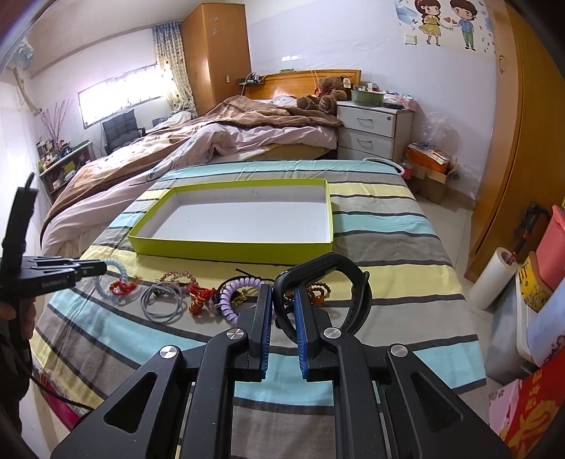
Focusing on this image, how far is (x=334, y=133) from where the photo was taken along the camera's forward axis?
48.62 inches

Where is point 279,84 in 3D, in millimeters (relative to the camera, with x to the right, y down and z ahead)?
(-9, -1550, 1813)

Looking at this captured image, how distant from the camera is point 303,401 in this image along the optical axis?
0.419ft

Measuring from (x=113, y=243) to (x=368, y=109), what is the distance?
1301mm

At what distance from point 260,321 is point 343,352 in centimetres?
3.6

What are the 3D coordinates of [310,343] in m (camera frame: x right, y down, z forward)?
(0.011, 0.037, 0.069)

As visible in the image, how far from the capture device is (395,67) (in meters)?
1.06

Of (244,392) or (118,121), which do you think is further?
(118,121)

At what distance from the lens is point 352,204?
324 mm

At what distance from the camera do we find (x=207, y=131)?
80.8 cm

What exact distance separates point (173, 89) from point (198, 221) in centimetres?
296.2

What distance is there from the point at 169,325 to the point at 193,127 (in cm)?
176.4

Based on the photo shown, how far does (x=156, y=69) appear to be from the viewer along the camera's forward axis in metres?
1.89

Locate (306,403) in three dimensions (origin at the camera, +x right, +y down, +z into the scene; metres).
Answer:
(0.019, 0.124, 0.126)

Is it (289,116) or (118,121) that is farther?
(118,121)

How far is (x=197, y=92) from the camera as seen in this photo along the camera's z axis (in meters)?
2.18

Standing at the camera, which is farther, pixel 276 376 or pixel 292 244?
pixel 292 244

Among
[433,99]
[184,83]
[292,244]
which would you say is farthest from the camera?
[184,83]

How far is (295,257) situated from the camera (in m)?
0.23

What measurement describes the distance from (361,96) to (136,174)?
1258mm

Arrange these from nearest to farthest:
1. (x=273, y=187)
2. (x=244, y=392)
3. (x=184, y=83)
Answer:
(x=244, y=392) → (x=273, y=187) → (x=184, y=83)

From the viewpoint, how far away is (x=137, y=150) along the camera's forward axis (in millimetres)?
1203

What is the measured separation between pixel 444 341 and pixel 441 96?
1.61 metres
